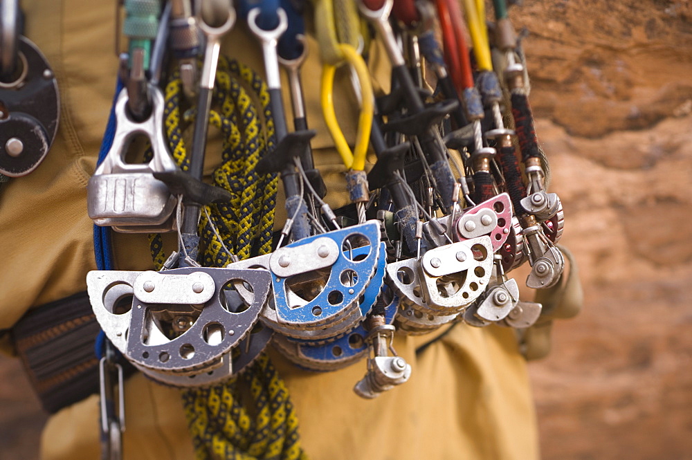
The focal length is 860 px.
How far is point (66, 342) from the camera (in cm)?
43.3
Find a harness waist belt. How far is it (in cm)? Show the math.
Location: (59, 350)
Edge pixels: (58, 300), (61, 408)
Span in pixels = sqrt((61 - 58)^2 + (408 - 300)^2) = 108 px
Physical span ≈ 5.5 cm
Distance = focal length * physical span / span in pixels = 860 * 5.5 / 108 = 43.8 cm
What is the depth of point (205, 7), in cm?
40.4
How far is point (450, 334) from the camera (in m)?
0.510
